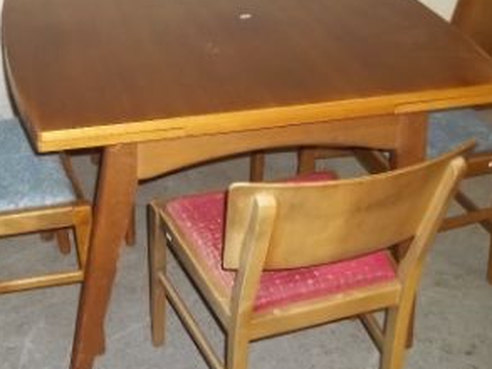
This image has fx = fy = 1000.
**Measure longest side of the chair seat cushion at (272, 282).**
about 1.4ft

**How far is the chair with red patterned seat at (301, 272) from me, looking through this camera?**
about 6.1ft

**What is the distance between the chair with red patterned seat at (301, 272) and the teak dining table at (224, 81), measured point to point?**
about 1.3ft

